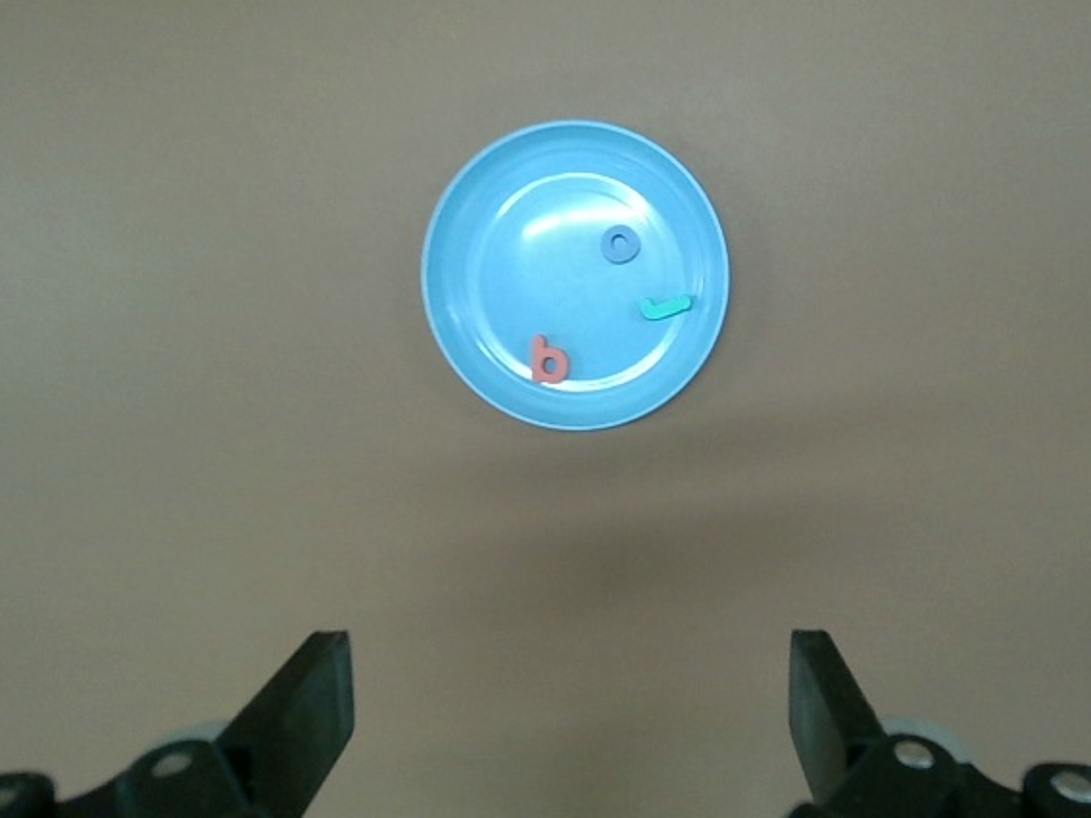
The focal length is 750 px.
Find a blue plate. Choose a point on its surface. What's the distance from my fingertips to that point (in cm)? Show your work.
Where the fingertips would meet: at (573, 646), depth ~ 16.4 cm
Blue plate: at (579, 262), depth ~ 49.6 cm
Ahead = object depth - fingertip depth = 49.6 - 16.4 = 33.2 cm
Right of the fingertips ~ -1.7 cm
Down from the fingertips ~ -13.1 cm
Straight-line distance = sqrt(ahead**2 + right**2 + down**2) = sqrt(33.2**2 + (-1.7)**2 + (-13.1)**2) = 35.7 cm
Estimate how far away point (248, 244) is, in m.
0.507
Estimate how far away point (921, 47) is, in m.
0.475
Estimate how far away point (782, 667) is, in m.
0.530
